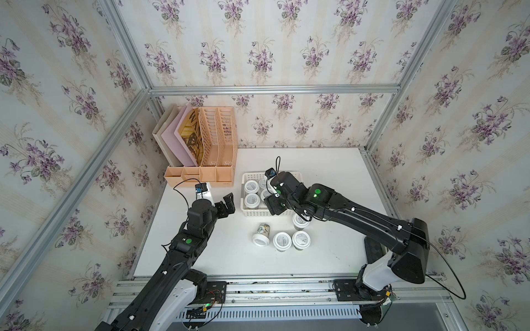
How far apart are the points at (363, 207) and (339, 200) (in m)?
0.06
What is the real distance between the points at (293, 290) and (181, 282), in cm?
40.8
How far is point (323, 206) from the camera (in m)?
0.49
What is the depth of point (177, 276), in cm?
50.3
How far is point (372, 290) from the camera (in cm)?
63.1
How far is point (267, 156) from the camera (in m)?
1.23
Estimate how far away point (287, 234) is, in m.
0.82
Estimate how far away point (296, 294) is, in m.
0.75
